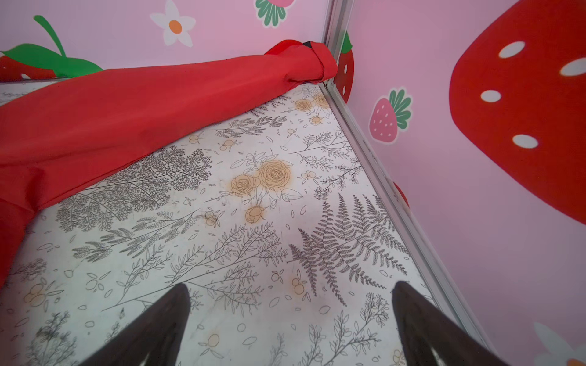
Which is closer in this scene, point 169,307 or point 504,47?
point 169,307

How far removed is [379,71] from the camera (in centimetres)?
31.2

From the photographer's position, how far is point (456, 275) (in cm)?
23.5

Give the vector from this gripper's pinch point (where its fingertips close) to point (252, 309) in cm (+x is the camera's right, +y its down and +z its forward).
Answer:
(-3.3, 5.4, 8.3)

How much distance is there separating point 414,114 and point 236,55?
0.319 m

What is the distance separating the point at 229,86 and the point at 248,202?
6.10 inches

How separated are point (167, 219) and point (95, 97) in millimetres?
183

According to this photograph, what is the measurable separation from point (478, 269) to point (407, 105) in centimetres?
19.2

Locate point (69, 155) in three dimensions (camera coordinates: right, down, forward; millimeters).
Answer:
(-221, -23, 205)

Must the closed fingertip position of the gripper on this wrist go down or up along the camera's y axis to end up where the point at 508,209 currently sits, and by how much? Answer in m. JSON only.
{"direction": "up", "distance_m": 0.027}

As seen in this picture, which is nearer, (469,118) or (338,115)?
(469,118)

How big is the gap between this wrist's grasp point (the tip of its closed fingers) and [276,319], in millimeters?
102

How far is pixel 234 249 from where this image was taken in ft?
0.669

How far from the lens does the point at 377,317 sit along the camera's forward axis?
0.183 metres

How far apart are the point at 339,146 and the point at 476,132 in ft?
0.478

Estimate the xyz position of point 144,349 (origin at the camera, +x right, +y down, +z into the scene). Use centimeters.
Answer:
(-4.9, 5.3, 6.9)

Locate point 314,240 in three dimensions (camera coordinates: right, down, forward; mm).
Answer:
(26, 60, 216)

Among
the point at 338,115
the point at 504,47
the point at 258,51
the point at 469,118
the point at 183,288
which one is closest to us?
the point at 183,288

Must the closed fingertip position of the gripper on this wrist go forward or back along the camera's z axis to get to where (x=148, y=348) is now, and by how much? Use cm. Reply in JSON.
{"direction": "back", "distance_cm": 2.5}

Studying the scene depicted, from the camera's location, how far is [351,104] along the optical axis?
0.399m

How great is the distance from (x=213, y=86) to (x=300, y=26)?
0.709ft

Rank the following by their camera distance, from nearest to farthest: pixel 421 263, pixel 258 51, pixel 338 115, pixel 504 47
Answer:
pixel 504 47, pixel 421 263, pixel 338 115, pixel 258 51

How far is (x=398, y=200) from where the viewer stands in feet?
0.928

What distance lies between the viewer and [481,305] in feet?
0.696

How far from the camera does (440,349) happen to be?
0.221 feet

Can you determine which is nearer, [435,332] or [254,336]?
[435,332]

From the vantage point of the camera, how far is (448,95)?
0.713ft
